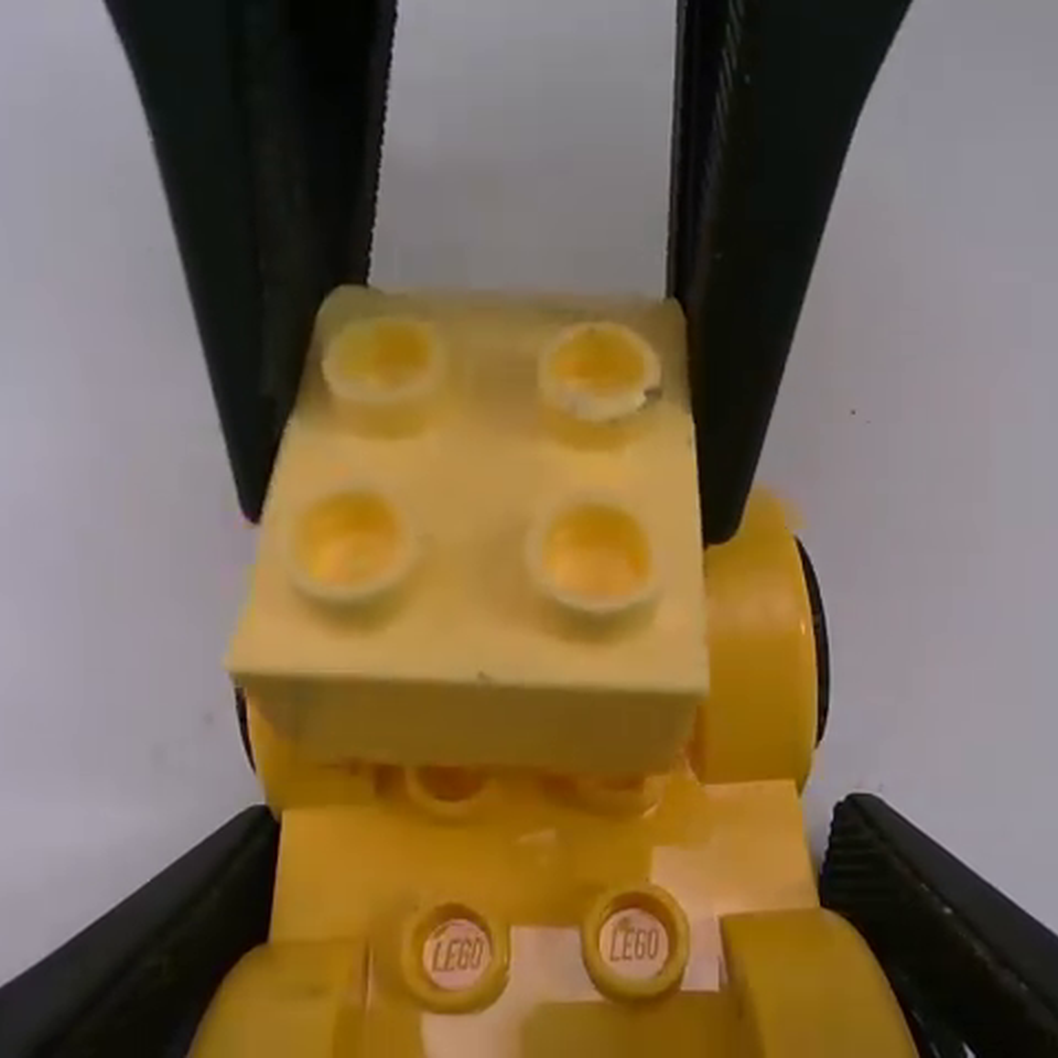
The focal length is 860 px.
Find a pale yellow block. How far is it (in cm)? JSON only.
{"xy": [472, 552], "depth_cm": 6.4}
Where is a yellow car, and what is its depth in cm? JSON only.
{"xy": [759, 660], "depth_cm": 8.3}
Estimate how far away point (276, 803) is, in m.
0.083
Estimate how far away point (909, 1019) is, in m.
0.078
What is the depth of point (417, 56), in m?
0.196
